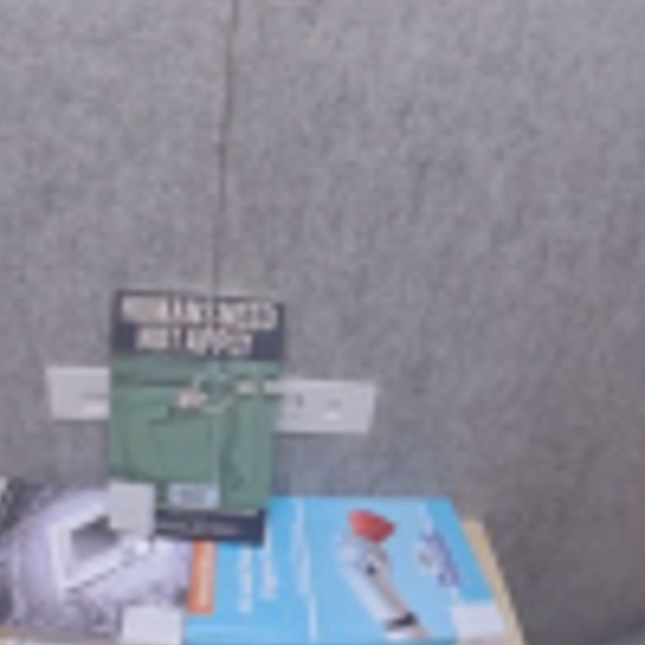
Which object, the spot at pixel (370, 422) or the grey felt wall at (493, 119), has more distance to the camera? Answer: The spot at pixel (370, 422).
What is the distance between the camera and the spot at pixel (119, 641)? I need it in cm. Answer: Around 33.5 centimetres.
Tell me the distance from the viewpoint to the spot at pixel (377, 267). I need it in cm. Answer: Around 47.0 centimetres.
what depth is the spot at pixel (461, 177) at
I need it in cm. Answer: Around 45.5 centimetres.
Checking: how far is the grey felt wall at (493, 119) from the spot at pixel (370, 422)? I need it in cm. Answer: Around 29.4 centimetres.
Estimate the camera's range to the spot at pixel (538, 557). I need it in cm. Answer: Around 61.1 centimetres.
